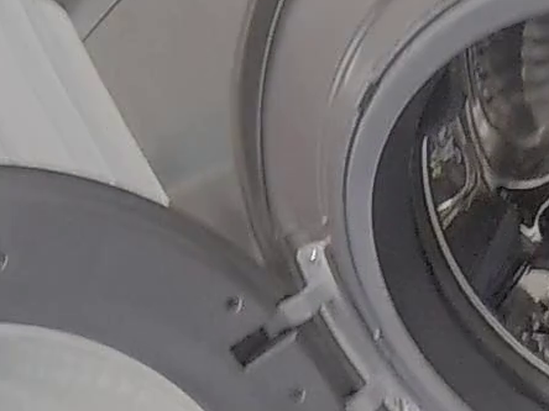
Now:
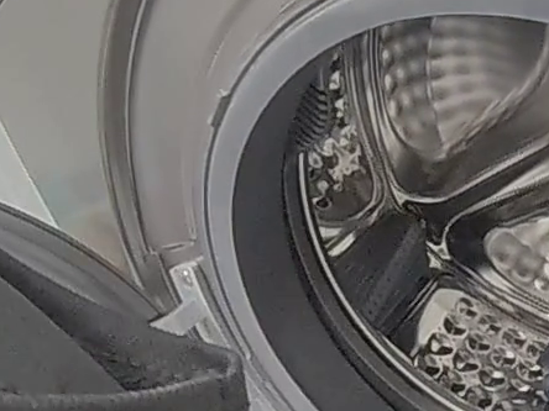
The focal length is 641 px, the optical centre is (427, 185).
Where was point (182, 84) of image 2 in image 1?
[323, 71]
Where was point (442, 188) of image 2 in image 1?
[534, 173]
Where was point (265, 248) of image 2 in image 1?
[395, 227]
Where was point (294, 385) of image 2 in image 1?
[423, 361]
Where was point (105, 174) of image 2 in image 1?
[235, 163]
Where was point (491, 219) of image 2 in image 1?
out of view
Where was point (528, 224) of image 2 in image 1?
out of view
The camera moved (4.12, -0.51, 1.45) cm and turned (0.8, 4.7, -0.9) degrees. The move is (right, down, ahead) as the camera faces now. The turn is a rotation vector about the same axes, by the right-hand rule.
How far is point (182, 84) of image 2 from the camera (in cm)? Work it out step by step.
Match in image 1: (323, 71)
Lens distortion: too large to triangulate
Depth ≈ 29.6 cm
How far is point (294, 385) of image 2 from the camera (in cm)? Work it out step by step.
Match in image 1: (423, 361)
Lens distortion: too large to triangulate
Depth ≈ 35.6 cm
